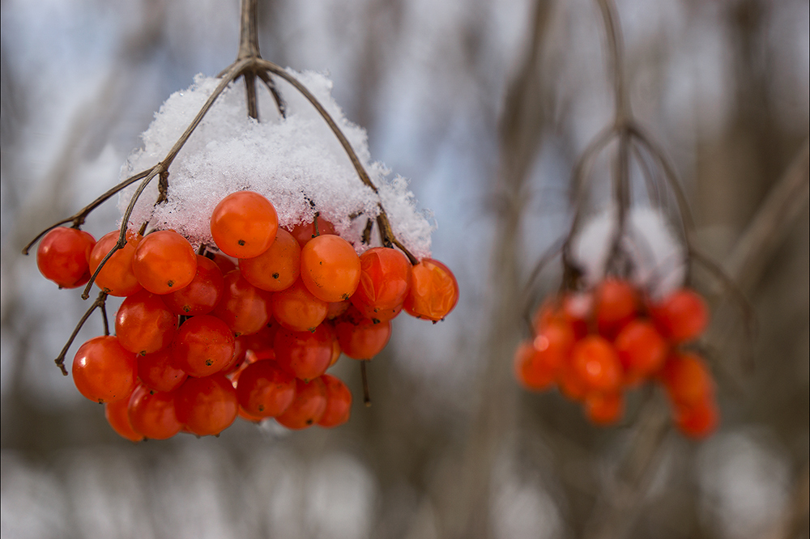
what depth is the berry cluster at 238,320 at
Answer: 8.5cm
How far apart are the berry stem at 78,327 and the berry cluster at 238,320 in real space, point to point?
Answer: 2.1cm
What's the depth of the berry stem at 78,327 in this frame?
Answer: 8.1cm
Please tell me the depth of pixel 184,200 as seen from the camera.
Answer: 8.6cm
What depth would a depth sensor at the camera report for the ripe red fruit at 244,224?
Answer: 7.8cm
